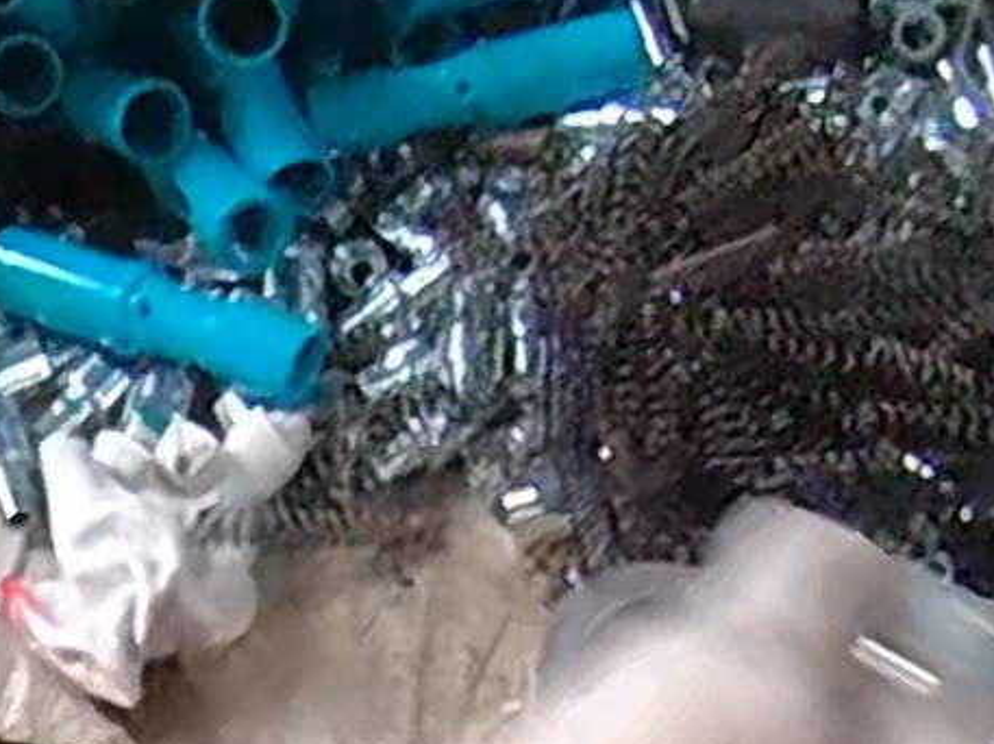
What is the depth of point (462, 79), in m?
0.54
